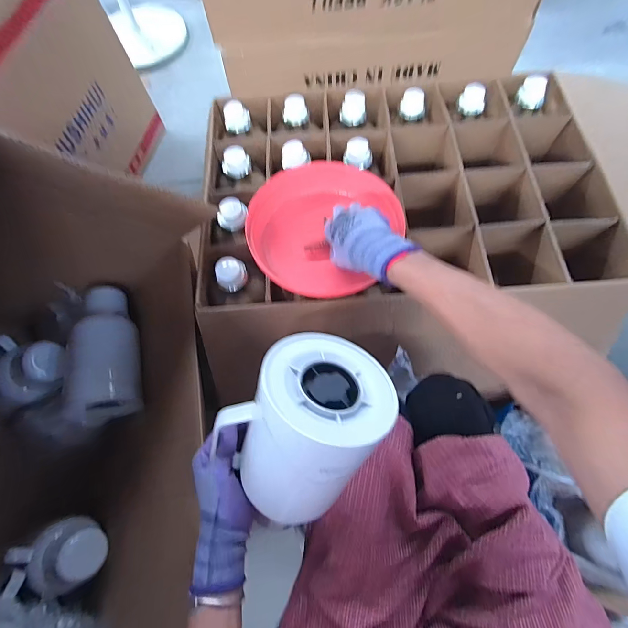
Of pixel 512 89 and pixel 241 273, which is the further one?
pixel 512 89

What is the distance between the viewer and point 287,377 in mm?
311

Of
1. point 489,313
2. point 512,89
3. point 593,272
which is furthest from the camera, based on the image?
point 512,89

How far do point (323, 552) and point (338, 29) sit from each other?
3.083 feet

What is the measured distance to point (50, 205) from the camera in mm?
495

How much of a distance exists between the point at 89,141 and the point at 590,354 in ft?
3.945

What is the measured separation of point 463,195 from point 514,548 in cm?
51.0

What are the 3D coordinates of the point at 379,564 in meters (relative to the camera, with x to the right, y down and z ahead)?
(0.073, 0.277, 0.380)

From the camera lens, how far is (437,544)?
38.3 centimetres

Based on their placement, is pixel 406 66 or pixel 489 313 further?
pixel 406 66

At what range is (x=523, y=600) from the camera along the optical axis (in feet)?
1.220

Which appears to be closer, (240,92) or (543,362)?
(543,362)

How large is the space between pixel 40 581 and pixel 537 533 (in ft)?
2.499

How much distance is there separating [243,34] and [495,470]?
35.74 inches

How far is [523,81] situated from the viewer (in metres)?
0.656

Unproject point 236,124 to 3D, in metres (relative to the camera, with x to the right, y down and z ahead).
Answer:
(-0.152, -0.373, 0.674)

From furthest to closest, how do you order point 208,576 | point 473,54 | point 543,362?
point 473,54 → point 208,576 → point 543,362

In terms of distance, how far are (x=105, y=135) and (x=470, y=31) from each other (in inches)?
38.91

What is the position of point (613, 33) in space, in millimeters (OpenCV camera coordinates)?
(1166, -1091, 1336)

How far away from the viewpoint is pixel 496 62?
78.3 cm

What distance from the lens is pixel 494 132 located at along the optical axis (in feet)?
2.224

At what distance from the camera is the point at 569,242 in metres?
0.615

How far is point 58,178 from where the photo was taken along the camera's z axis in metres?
0.442
